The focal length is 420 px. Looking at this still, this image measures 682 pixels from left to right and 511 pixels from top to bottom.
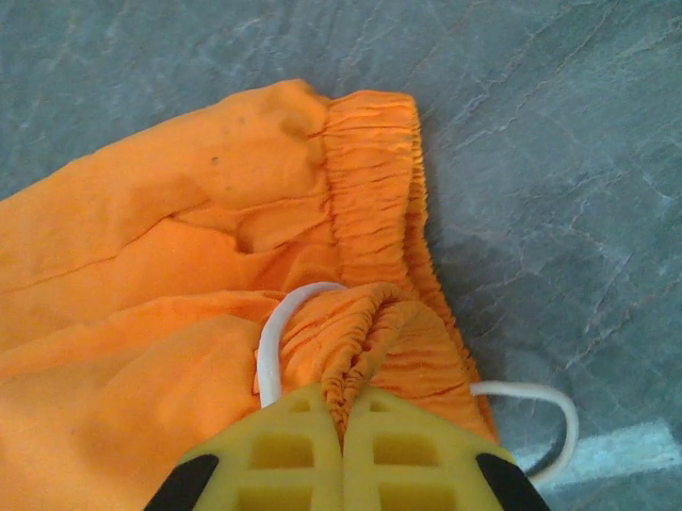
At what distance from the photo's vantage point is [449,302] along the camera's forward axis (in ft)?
0.647

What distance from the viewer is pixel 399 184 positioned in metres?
0.185

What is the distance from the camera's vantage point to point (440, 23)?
0.611ft

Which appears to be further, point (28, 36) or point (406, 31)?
point (28, 36)

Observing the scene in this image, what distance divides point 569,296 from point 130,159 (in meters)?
0.233

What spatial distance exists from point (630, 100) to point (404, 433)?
160mm

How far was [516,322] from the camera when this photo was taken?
0.607 ft

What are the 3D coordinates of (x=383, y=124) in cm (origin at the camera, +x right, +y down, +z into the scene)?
(1.7, -5.8, 18.7)

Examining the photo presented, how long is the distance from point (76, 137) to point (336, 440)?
32.9 centimetres

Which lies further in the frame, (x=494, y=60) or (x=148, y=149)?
(x=148, y=149)

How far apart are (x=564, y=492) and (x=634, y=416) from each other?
1.84 inches

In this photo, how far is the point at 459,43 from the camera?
184 mm

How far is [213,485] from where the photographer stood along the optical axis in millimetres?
56

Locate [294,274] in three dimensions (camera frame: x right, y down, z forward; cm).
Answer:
(-2.5, 1.1, 20.5)

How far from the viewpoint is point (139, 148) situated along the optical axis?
228 millimetres

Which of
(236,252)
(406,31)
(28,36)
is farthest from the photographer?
(28,36)

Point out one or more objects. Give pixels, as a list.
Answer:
- gathered waistband (373, 362)
- white drawstring (272, 346)

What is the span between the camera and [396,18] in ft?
0.639
